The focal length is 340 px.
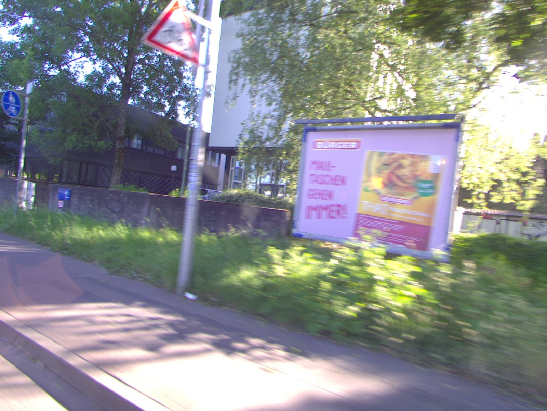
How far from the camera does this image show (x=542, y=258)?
6178 mm

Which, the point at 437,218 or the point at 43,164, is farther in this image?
the point at 43,164

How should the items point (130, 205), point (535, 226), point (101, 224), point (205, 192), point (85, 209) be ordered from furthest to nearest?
point (205, 192) > point (535, 226) > point (85, 209) > point (130, 205) > point (101, 224)

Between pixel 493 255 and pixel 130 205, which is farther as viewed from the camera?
pixel 130 205

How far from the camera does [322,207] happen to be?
8.58 m

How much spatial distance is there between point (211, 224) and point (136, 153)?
77.6ft

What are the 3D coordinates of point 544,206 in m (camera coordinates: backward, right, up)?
(-24.70, 20.60, -0.06)

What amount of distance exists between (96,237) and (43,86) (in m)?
13.1

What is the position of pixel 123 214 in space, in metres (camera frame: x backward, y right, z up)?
(-9.32, -4.03, -0.25)

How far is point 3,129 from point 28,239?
21464 mm

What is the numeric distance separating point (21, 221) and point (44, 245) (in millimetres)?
1766

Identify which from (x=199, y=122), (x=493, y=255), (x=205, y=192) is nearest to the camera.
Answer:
(x=199, y=122)

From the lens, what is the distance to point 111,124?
24.6 m

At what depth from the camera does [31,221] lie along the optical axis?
8098 mm

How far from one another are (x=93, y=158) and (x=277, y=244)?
77.1 ft

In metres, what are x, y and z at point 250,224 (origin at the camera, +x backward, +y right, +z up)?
(-9.28, -0.62, -0.49)

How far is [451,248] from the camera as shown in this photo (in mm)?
7300

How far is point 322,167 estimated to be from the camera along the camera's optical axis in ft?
28.3

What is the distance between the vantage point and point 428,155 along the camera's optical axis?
23.5 ft

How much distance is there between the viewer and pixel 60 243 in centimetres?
720

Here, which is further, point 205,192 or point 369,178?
point 205,192

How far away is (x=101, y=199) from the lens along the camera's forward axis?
9.93 meters

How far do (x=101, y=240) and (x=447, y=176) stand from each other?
7186mm
